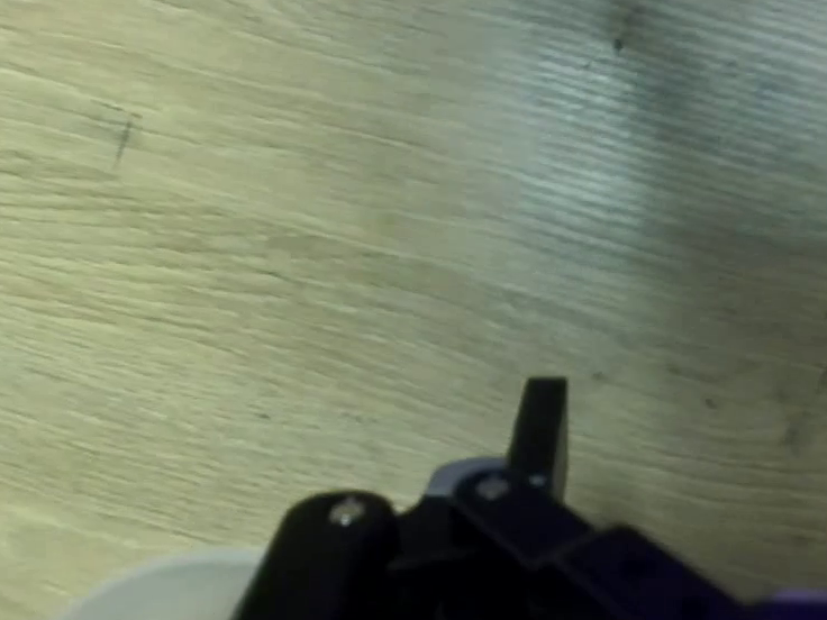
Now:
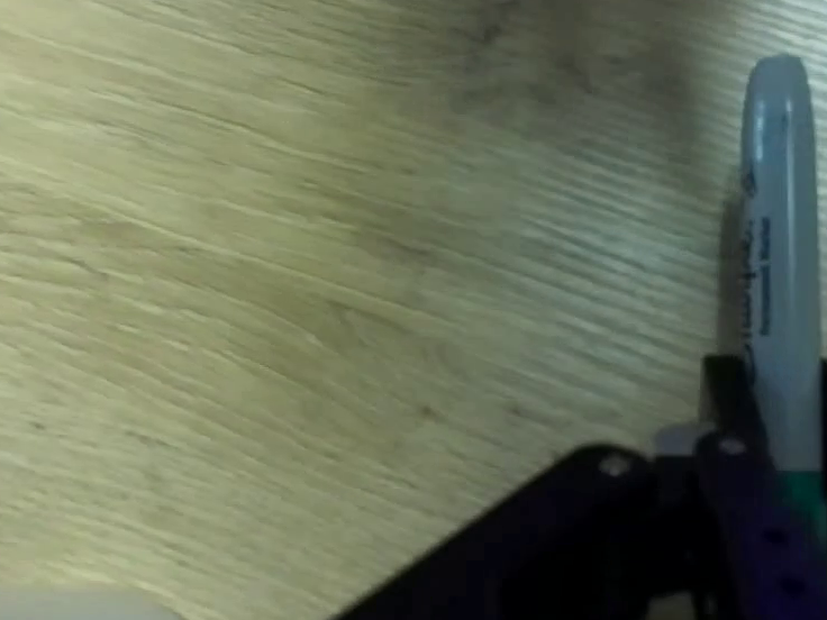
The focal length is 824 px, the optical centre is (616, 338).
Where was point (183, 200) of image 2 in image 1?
[360, 211]
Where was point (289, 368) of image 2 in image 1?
[477, 350]
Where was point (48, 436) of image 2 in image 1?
[275, 423]
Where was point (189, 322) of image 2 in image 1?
[383, 318]
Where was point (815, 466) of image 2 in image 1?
moved
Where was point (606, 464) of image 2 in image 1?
on the gripper
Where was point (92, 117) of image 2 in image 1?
[262, 141]
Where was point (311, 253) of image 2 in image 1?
[482, 250]
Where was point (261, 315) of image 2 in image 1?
[445, 307]
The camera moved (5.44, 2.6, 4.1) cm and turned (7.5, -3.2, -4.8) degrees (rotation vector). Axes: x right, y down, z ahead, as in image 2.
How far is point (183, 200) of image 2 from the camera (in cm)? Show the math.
Match in image 1: (360, 211)
Lens distortion: small
Corrected for the turn = (360, 211) rotated by (-7.5, 3.2, 4.8) degrees = (419, 302)
Disparity in x = 419 − 183 = 236 px
Pixels from centre = 419 − 616 = -197 px
Depth = (focal length × move right − pixels from centre × move ahead) / disparity = (824 × 5.44 − (-197) × 4.1) / 236 = (4482.56 − (-807.7)) / 236 = 5290.26 / 236 = 22.4 cm
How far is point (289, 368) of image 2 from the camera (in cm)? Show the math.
Match in image 1: (477, 350)
Lens distortion: small
Corrected for the turn = (477, 350) rotated by (-7.5, 3.2, 4.8) degrees = (518, 448)
Disparity in x = 518 − 289 = 229 px
Pixels from centre = 518 − 616 = -98 px
Depth = (focal length × move right − pixels from centre × move ahead) / disparity = (824 × 5.44 − (-98) × 4.1) / 229 = (4482.56 − (-401.8)) / 229 = 4884.36 / 229 = 21.3 cm
